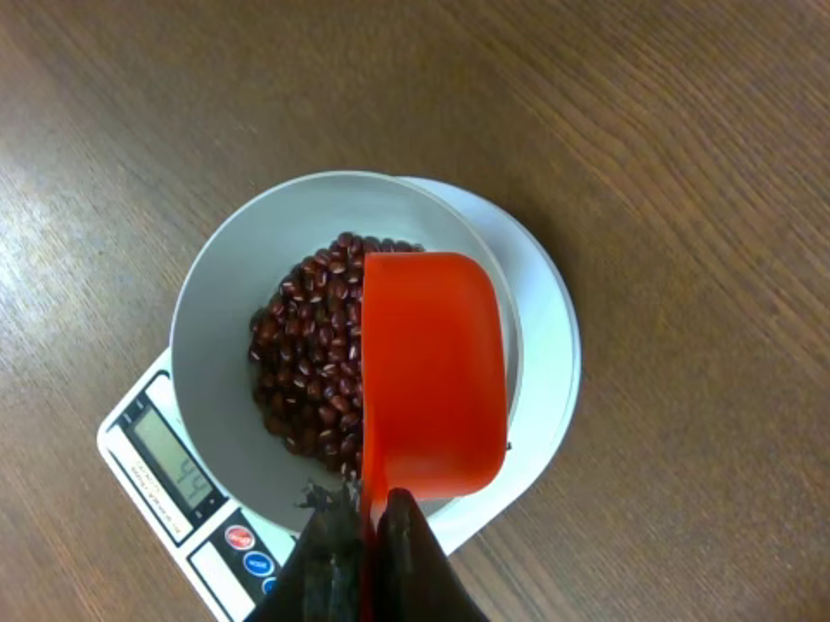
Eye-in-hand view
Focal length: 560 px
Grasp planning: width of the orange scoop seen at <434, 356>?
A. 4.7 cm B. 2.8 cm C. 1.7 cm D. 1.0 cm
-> B
